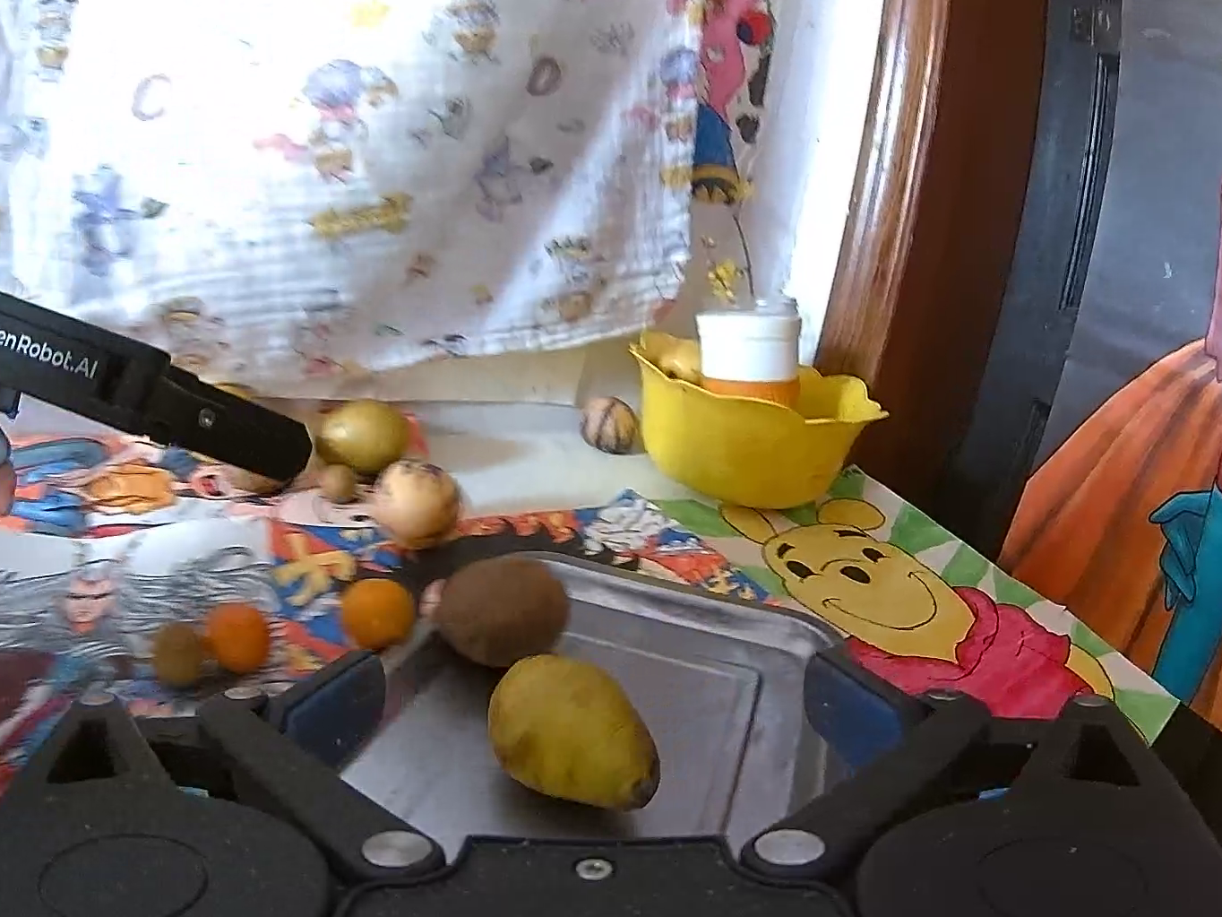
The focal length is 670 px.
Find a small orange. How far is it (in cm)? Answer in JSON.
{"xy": [236, 630], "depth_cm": 25.8}
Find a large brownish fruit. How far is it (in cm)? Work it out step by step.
Location: (504, 610)
Opposite edges: (442, 633), (562, 587)
Size in the image = √((562 − 442)² + (633 − 587)²) = 129 px
Real size ≈ 5.9 cm
Depth = focal length × real size / size in the image = 670 × 5.9 / 129 = 30.6 cm
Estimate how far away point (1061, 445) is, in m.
0.605
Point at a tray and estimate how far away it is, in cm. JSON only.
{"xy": [713, 670], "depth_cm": 32.1}
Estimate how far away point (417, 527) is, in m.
0.370
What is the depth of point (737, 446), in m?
0.473
